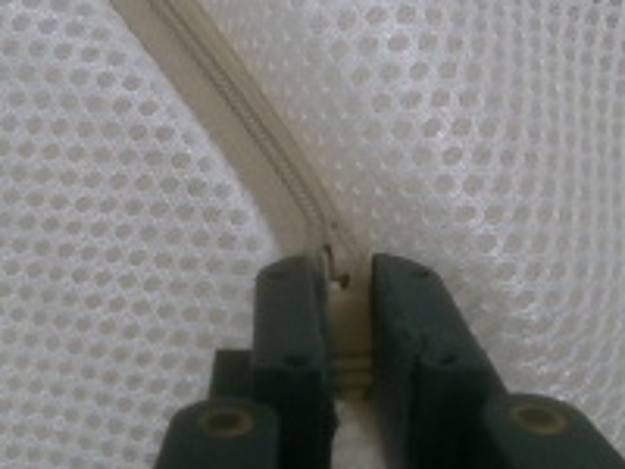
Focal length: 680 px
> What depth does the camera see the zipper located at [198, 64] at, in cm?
I'd say 10.1 centimeters.
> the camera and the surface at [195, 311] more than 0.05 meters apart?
Yes.
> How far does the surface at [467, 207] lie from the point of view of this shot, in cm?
Approximately 12.1 centimeters.
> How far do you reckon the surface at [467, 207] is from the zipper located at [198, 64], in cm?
Approximately 5.3 centimeters.
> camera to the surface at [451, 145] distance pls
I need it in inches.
Its depth is about 4.8 inches.
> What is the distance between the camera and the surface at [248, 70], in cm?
The surface at [248, 70] sits about 10.5 centimeters away.
